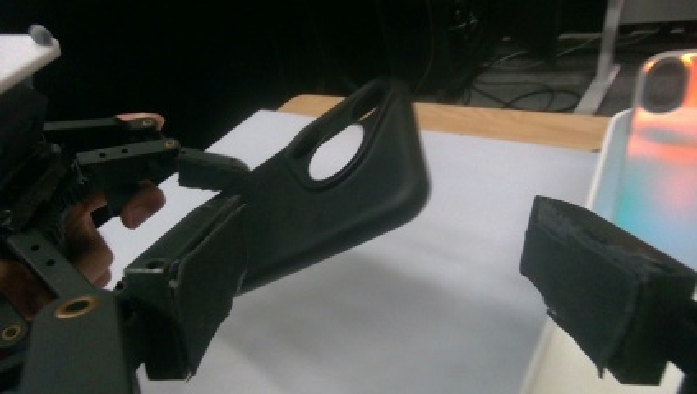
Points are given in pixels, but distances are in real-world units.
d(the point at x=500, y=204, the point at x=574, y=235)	27.3 cm
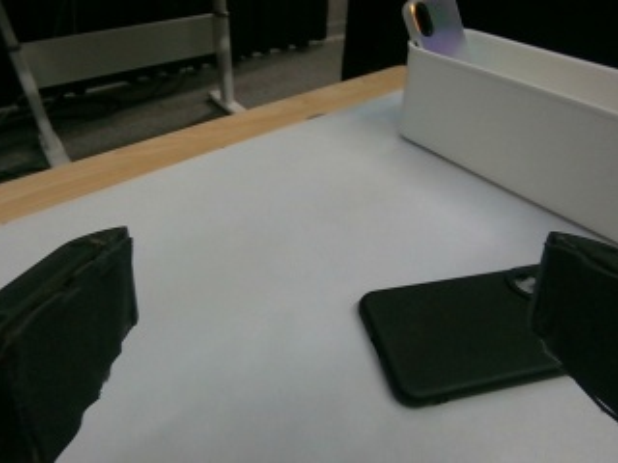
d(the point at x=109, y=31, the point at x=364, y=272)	156.8 cm
